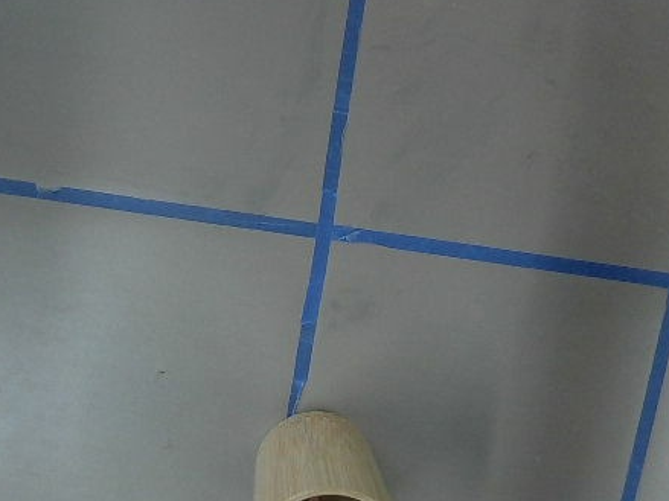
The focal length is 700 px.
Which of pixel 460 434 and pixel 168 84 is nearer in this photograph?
pixel 168 84

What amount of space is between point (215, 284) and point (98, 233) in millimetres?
83

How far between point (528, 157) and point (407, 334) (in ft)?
0.453

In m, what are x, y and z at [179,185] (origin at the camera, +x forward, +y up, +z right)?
(0.454, 0.043, -0.101)

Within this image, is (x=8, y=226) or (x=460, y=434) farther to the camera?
(x=460, y=434)

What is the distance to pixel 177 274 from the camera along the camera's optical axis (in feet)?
1.507

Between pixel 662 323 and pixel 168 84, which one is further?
pixel 662 323

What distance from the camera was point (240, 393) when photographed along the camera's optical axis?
1.538 ft

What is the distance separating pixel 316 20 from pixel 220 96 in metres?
0.077

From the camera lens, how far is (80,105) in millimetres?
446

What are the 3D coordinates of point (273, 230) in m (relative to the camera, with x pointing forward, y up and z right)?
(0.461, 0.013, -0.040)

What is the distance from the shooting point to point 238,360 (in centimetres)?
46.7

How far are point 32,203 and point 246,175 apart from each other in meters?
0.140

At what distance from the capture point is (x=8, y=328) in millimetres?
455

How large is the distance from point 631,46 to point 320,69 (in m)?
0.197

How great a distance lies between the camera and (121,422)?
0.465 metres

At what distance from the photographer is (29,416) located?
461mm

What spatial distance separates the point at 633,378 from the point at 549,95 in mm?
197

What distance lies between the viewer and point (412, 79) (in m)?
0.458

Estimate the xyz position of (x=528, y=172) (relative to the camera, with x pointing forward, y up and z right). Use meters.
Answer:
(0.468, 0.050, 0.124)

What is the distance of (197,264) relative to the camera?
1.507 ft
